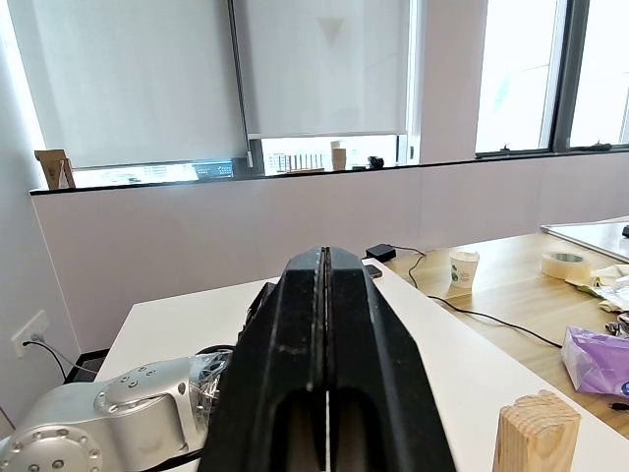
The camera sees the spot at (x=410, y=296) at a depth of 29.8in.
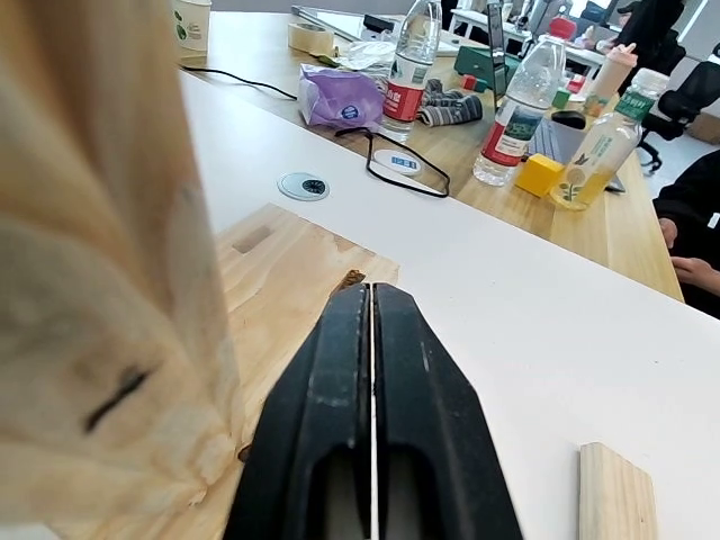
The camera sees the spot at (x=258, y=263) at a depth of 11.5in.
